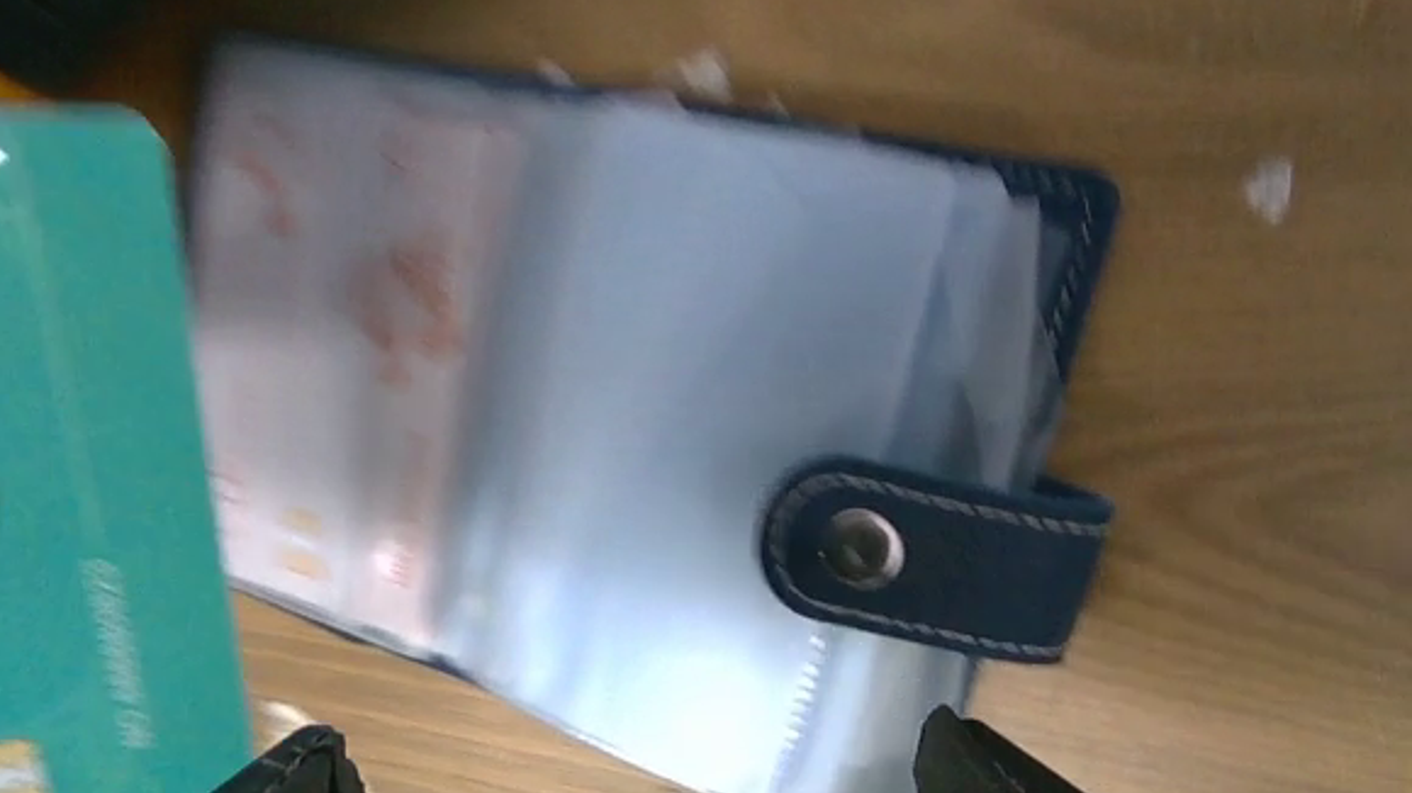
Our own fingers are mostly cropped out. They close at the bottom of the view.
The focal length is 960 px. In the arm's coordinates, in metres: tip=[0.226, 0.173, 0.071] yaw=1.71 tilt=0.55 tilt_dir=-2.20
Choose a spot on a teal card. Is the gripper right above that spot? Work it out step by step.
Teal card: pixel (45, 655)
Where the gripper would land: (770, 652)
Gap right in the picture ≈ -0.063 m
Gap up in the picture ≈ 0.010 m
Picture right, in the arm's axes = (cos(yaw), sin(yaw)) = (cos(1.71), sin(1.71)) = (-0.139, 0.990)
Picture up, in the arm's axes = (-sin(yaw), cos(yaw)) = (-0.990, -0.139)
Move = gap right × picture right + gap up × picture up = -0.063 × (-0.139, 0.990) + 0.010 × (-0.990, -0.139) = (-0.001, -0.064) m
New position = tip + move = (0.226, 0.173) + (-0.001, -0.064) = (0.225, 0.109) m
Length of the move = √((-0.001)² + (-0.064)²) = 0.064 m
Lined up (within 0.02 m)? 0.064 ≥ 0.02, so no
